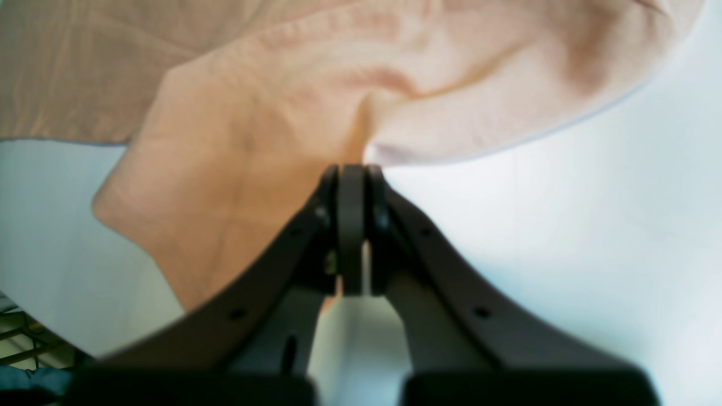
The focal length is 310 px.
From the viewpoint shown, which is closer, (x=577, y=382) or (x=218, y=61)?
(x=577, y=382)

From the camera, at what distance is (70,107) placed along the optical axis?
0.223 m

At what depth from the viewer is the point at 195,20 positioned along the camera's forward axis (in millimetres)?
177

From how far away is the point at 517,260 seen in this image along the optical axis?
110 millimetres

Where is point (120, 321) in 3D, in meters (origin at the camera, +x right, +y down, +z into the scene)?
(-0.155, 0.076, 0.198)

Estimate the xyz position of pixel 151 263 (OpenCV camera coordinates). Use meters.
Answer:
(-0.128, 0.037, 0.187)

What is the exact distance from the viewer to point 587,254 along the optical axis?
4.00 inches

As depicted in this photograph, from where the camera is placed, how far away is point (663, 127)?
9.3 cm

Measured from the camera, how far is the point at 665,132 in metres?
0.093

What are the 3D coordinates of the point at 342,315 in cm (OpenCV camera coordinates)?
(-0.9, 5.1, 14.1)

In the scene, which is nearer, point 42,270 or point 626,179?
point 626,179

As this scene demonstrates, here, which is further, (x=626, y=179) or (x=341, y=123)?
(x=341, y=123)

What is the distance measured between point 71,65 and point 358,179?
26.0 cm

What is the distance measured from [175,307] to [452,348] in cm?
17.7

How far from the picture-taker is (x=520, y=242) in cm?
11.0

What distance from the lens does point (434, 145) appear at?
12.0 centimetres

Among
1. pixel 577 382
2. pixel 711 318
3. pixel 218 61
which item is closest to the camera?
pixel 577 382

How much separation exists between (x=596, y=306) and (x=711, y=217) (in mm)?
41

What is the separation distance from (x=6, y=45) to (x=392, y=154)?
1.171 ft

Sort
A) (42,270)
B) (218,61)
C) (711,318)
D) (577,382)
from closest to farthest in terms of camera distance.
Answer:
(577,382) → (711,318) → (218,61) → (42,270)

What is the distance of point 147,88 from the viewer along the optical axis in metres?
0.195

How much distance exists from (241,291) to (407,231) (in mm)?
43

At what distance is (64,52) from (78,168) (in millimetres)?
87
